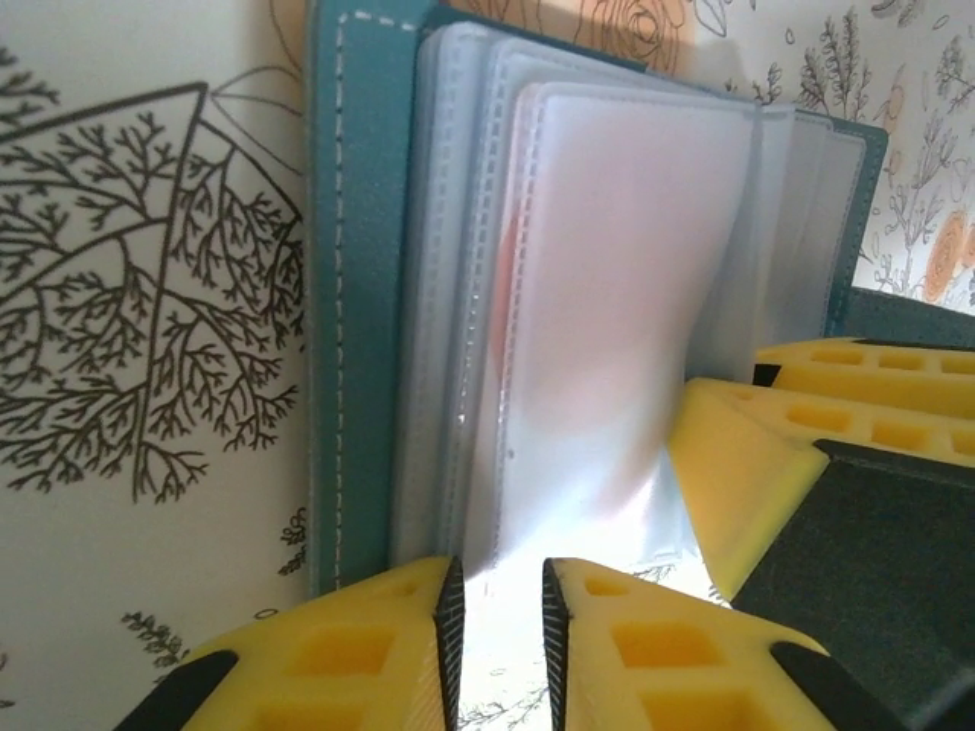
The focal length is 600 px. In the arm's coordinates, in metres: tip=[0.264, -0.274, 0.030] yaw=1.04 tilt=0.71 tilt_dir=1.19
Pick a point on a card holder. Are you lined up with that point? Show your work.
Card holder: pixel (358, 305)
Where the gripper would land if lowered straight down: (482, 566)
Offset right in the picture: about -0.017 m
Offset up in the picture: about 0.047 m
Picture right, in the arm's axes = (cos(yaw), sin(yaw)) = (cos(1.04), sin(1.04)) = (0.506, 0.862)
Picture up, in the arm's axes = (-sin(yaw), cos(yaw)) = (-0.862, 0.506)
Move = offset right * picture right + offset up * picture up = -0.017 * (0.506, 0.862) + 0.047 * (-0.862, 0.506) = (-0.049, 0.009) m
New position = tip + move = (0.264, -0.274) + (-0.049, 0.009) = (0.215, -0.265) m
Length of the move = sqrt((-0.049)^2 + 0.009^2) = 0.050 m
Lined up (within 0.02 m)? 0.050 >= 0.02, so no
